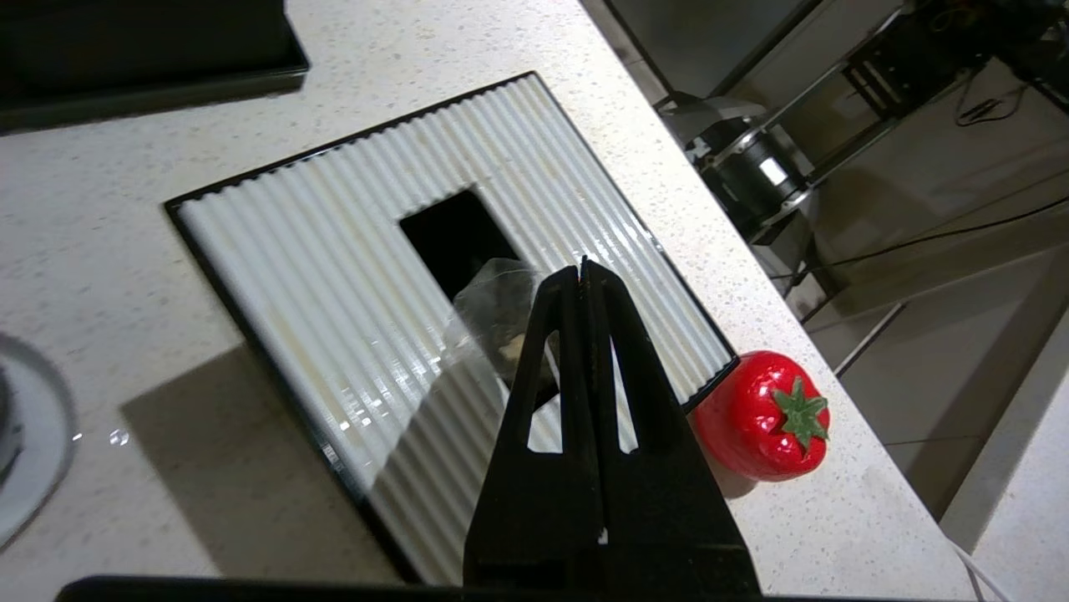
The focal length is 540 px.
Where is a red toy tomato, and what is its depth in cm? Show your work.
Position in the image: (764, 418)
Edges: (727, 469), (809, 377)
Span in pixels = √((809 - 727)² + (469 - 377)²) = 123 px
Real span ≈ 7.3 cm
Depth = focal length × real span / span in pixels = 540 × 7.3 / 123 = 32.0 cm
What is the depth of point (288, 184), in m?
0.150
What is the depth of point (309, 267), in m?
0.145
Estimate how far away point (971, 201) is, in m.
1.138
